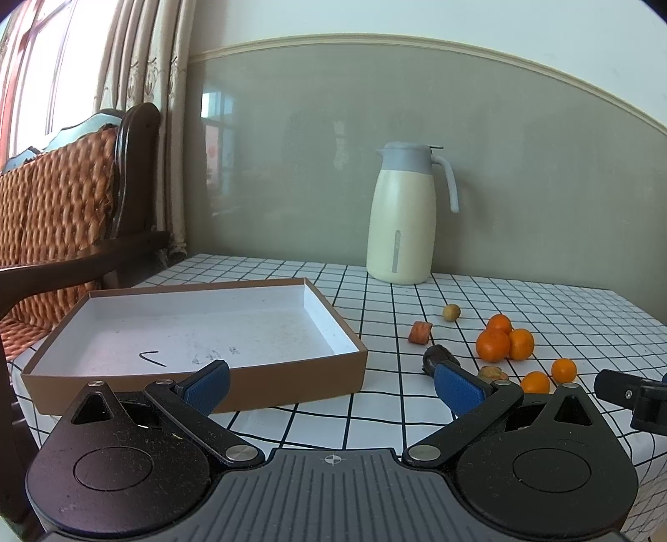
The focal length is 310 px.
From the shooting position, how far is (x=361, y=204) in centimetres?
67.9

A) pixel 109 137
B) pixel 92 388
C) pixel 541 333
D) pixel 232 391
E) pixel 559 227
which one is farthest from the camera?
pixel 559 227

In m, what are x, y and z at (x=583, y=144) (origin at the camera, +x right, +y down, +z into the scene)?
(0.640, -0.368, 0.539)

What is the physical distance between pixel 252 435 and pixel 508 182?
0.711 meters

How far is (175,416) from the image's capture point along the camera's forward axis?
0.072m

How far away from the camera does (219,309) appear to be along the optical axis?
0.415m

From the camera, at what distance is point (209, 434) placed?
0.066 m

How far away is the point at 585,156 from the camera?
0.547 meters

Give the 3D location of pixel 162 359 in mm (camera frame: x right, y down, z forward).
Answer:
(-187, 77, 298)

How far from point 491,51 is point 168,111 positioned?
0.816 meters

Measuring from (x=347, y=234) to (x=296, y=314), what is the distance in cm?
32.8

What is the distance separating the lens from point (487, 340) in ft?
1.061

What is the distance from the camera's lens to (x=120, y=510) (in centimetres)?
3.5

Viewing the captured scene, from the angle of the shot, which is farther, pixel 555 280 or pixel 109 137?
pixel 555 280

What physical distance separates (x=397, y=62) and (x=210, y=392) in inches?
29.40

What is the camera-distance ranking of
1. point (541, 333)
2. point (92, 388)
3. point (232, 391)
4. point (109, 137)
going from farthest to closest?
point (109, 137)
point (541, 333)
point (232, 391)
point (92, 388)

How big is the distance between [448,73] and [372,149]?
272mm

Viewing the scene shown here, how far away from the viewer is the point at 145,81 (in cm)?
57.8

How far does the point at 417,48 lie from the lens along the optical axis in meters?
0.547

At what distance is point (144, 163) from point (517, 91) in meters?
0.914

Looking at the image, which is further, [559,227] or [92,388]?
[559,227]

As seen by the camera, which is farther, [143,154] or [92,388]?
[143,154]

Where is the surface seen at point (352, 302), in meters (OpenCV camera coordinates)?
(0.029, 0.021, 0.493)
